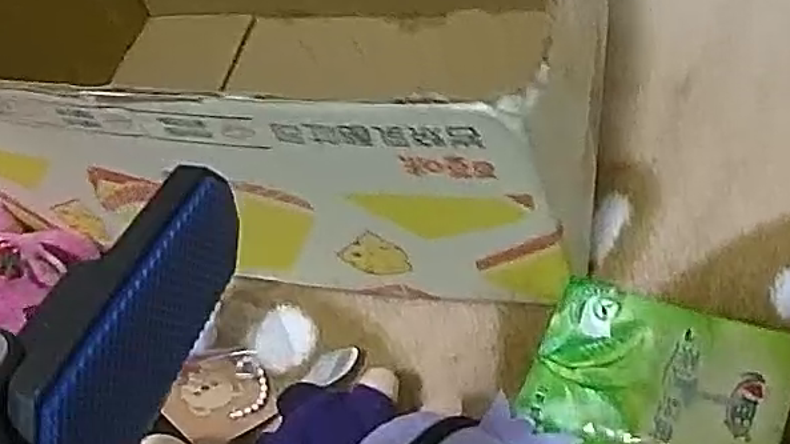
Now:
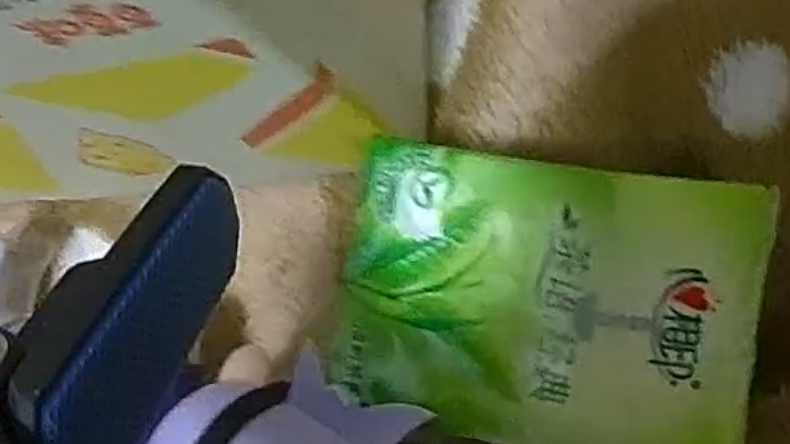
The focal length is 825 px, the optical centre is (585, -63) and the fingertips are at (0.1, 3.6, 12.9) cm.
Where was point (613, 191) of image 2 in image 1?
[715, 326]
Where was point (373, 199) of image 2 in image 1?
[567, 310]
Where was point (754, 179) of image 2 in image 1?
out of view
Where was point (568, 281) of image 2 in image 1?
[683, 370]
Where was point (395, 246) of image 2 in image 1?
[577, 338]
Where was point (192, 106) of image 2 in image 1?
[462, 233]
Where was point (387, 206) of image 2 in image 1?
[576, 315]
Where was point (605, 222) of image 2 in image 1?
[709, 341]
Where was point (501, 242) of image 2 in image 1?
[646, 343]
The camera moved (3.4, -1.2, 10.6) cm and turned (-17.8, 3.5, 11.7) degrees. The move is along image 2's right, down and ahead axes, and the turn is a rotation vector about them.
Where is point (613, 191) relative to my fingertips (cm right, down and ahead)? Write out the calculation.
Same point in image 1: (715, 326)
Lens distortion: too large to triangulate
Depth by eye ~ 13.8 cm
Right of the camera ~ 0.5 cm
Down from the camera ~ 4.4 cm
Offset = (right, down, depth) - fingertips = (0.5, 4.4, 13.8) - (0.1, 3.6, 12.9) = (0.4, 0.8, 0.9) cm
Is that point where the fingertips would close? maybe
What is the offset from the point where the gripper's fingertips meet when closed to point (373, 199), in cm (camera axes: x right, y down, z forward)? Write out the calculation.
Same point in image 1: (567, 310)
Lens distortion: too large to triangulate
Depth by eye ~ 14.3 cm
Right of the camera ~ -3.9 cm
Down from the camera ~ 4.8 cm
Offset = (right, down, depth) - fingertips = (-3.9, 4.8, 14.3) - (0.1, 3.6, 12.9) = (-4.0, 1.2, 1.4) cm
Is that point where the fingertips would close? maybe
